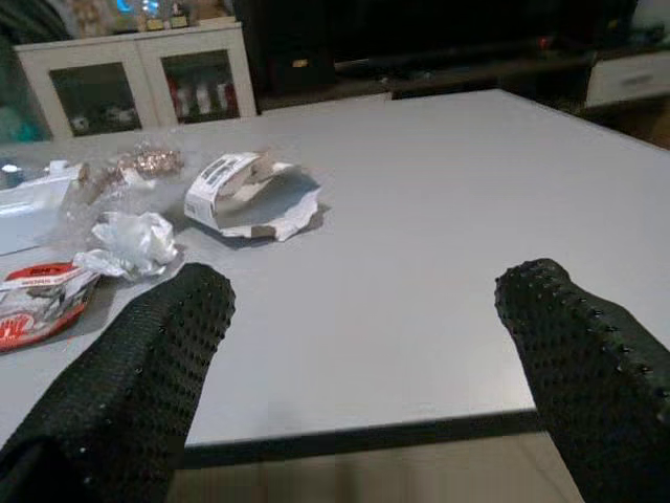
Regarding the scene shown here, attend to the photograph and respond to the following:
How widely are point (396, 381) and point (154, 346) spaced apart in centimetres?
13.6

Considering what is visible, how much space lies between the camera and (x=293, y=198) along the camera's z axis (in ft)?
1.10

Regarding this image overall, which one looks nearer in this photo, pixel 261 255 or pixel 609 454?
pixel 609 454

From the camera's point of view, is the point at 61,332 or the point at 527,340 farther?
the point at 61,332

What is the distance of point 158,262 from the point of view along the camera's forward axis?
284mm

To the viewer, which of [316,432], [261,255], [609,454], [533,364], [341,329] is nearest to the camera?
[609,454]

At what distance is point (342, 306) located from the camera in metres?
0.23

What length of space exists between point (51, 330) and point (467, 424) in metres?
0.21

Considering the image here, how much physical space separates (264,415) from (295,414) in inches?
0.51

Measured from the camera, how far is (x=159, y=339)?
0.221 feet

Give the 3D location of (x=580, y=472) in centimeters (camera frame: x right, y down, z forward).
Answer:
(4.2, 3.8, 7.2)

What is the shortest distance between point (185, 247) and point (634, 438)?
0.944ft

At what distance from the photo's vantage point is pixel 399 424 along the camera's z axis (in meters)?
0.17

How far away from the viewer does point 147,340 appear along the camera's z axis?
0.215ft

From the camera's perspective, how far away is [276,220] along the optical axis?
31.1 centimetres

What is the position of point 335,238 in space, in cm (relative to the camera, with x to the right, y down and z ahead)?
(-0.1, -0.7, 30.2)

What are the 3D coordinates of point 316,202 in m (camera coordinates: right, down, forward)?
(-0.016, -0.036, 0.336)

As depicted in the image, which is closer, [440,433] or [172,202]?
[440,433]

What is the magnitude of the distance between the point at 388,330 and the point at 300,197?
0.515 ft

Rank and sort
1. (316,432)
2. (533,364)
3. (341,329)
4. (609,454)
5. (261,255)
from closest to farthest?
(609,454)
(533,364)
(316,432)
(341,329)
(261,255)

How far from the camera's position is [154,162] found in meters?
0.31

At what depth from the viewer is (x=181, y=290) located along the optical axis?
0.265 ft
